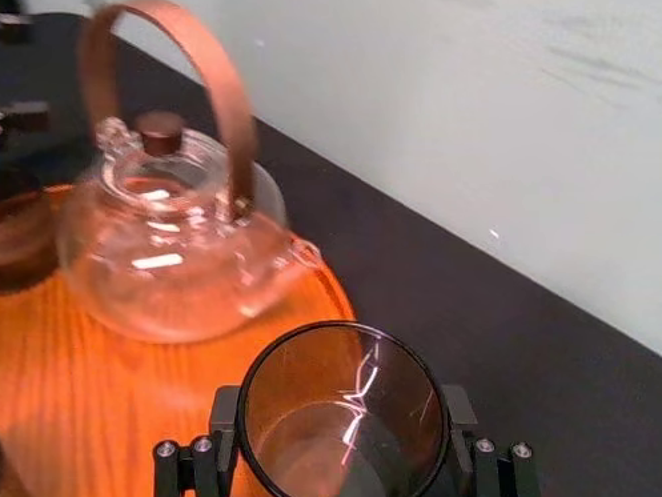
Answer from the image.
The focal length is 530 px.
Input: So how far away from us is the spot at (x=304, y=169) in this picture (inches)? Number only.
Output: 19.6
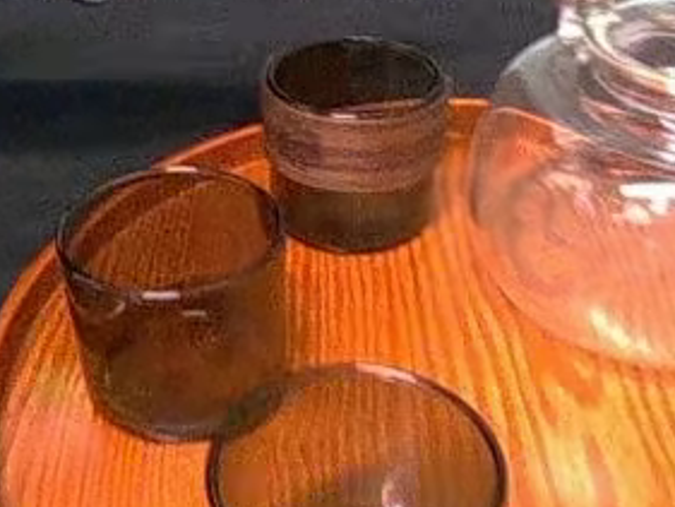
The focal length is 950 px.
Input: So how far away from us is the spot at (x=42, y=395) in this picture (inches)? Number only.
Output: 12.2
